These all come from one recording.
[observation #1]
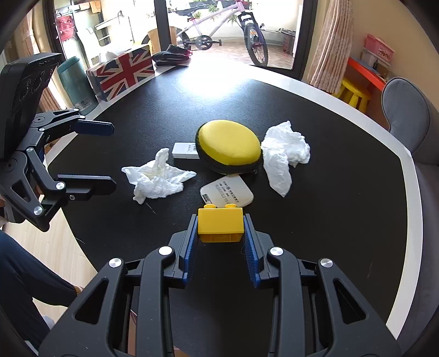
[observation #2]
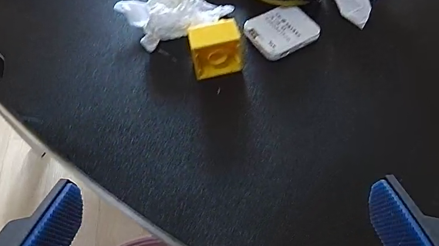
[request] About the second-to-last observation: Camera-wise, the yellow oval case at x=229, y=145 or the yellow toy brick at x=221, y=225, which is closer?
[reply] The yellow toy brick is nearer.
